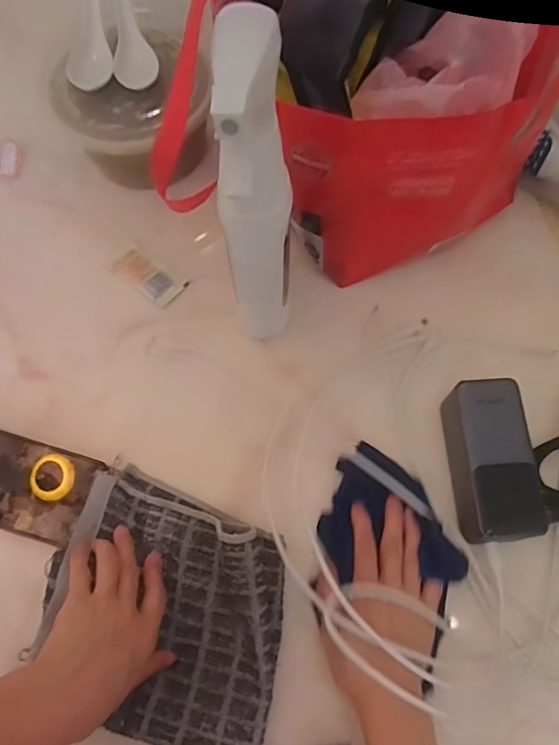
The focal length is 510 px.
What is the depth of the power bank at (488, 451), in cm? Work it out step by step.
Opposite edges: (475, 380), (504, 542)
True size ~ 13.5 cm
Size in the image = sqrt((504 - 475)**2 + (542 - 380)**2) = 165 px
Depth = focal length * true size / size in the image = 510 * 13.5 / 165 = 41.7 cm
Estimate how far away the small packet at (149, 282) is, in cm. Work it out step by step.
Opposite edges: (116, 259), (177, 296)
True size ~ 7.1 cm
Size in the image = sqrt((177 - 116)**2 + (296 - 259)**2) = 71 px
Depth = focal length * true size / size in the image = 510 * 7.1 / 71 = 51.0 cm
